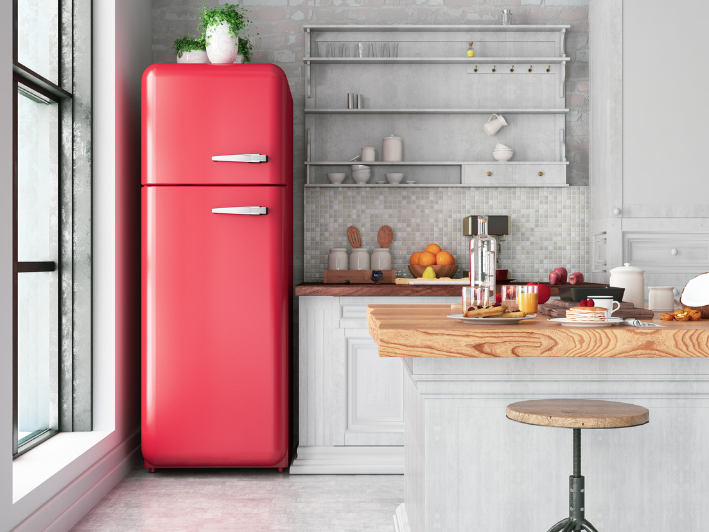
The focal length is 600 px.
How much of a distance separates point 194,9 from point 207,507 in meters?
2.96

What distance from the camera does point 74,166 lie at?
3025 mm

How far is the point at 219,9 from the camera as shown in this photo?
3243mm

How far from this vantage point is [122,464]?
3144 millimetres

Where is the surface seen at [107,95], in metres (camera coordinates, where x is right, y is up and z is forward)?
(-1.27, 0.88, 3.07)

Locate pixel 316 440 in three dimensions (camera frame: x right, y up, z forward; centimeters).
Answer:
(-21, -94, 326)

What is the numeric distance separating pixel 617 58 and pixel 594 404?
2605mm

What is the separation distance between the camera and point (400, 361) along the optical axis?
3.24 metres

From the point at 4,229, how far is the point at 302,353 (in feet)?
5.36

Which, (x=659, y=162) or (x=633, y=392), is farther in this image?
(x=659, y=162)

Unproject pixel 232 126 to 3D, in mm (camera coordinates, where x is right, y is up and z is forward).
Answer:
(-624, 712, 3067)

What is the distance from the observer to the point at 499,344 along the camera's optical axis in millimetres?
1542

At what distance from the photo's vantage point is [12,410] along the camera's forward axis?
219cm

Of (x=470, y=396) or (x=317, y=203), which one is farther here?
(x=317, y=203)

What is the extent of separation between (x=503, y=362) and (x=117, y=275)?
2160mm

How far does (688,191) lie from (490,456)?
2.50 meters

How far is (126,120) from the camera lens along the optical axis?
323 centimetres

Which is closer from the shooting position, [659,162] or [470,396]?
[470,396]

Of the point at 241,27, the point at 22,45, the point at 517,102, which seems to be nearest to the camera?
the point at 22,45

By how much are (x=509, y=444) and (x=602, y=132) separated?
248 cm

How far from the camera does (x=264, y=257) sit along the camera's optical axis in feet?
10.2

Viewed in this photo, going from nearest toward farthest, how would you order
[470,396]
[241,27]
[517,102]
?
[470,396]
[241,27]
[517,102]

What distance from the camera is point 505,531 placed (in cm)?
173
